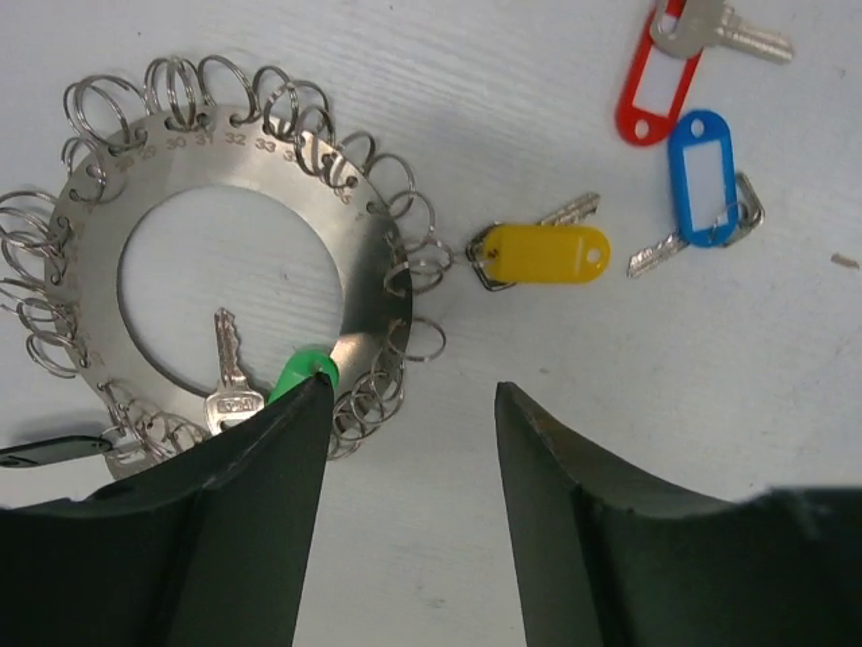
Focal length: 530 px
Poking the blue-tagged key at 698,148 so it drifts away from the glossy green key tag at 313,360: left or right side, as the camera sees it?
left

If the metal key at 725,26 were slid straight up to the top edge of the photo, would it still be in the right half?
yes

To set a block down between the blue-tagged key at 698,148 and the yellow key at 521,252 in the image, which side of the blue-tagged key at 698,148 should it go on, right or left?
left

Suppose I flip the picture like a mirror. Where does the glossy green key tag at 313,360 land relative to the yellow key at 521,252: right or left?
right

